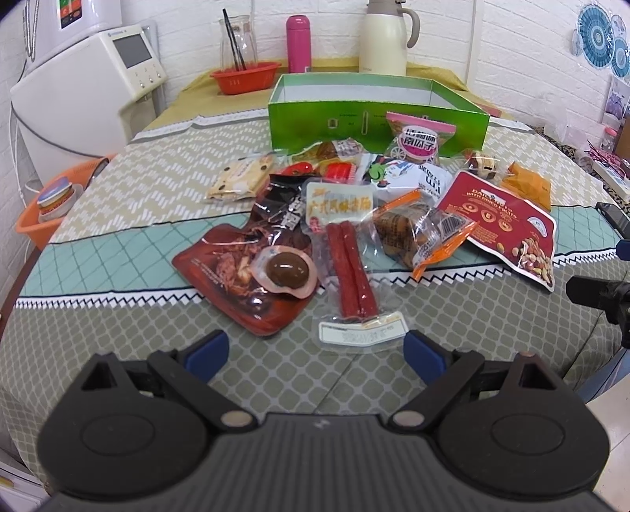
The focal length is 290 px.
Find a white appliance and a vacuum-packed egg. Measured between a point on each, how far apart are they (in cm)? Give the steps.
White appliance: pixel (106, 73), depth: about 43.1 cm
Vacuum-packed egg: pixel (283, 269), depth: about 19.3 cm
Offset across the image: about 65.8 cm
Depth offset = 43.1 - 19.3 = 23.8 cm
Straight-line distance = sqrt(offset across the image^2 + depth offset^2) = sqrt(65.8^2 + 23.8^2) = 70.0 cm
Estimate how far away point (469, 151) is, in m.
0.308
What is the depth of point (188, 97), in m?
0.647
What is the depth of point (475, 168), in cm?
29.6
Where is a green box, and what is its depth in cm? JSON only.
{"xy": [311, 107], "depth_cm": 29.8}
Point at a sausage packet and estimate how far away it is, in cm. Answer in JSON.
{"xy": [362, 319], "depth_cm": 17.8}
